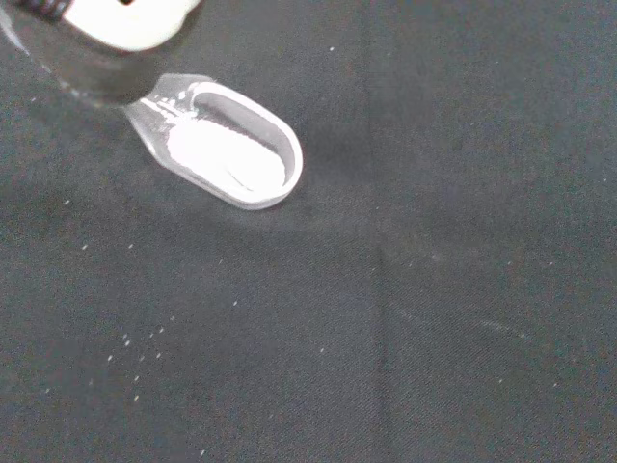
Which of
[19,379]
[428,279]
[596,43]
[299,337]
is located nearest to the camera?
[19,379]

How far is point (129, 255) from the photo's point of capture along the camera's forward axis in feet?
0.67

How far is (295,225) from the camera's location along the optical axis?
0.22 m

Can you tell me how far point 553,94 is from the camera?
0.29 meters

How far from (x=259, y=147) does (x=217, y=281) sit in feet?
0.19

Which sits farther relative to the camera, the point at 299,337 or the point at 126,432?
the point at 299,337

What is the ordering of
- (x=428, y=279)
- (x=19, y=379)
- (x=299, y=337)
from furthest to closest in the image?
(x=428, y=279) > (x=299, y=337) > (x=19, y=379)

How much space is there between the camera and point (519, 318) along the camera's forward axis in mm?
228

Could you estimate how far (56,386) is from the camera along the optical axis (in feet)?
0.59

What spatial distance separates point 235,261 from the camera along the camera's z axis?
0.21 metres

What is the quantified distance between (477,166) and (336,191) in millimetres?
68

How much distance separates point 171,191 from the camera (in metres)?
0.22

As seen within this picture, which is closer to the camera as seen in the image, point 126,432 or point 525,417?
point 126,432

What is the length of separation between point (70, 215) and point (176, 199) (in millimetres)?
36

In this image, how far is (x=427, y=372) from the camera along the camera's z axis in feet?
0.69

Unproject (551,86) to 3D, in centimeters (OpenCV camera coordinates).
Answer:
(11.9, -7.2, 29.3)

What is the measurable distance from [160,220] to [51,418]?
7.3 centimetres

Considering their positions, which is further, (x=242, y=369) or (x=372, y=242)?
(x=372, y=242)

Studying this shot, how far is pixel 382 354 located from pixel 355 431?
0.03m

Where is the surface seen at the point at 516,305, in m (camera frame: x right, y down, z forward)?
(0.080, 0.028, 0.231)

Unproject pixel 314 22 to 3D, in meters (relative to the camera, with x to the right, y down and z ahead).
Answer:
(0.002, -0.098, 0.275)

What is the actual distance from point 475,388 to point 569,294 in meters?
0.06

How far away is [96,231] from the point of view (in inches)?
8.05
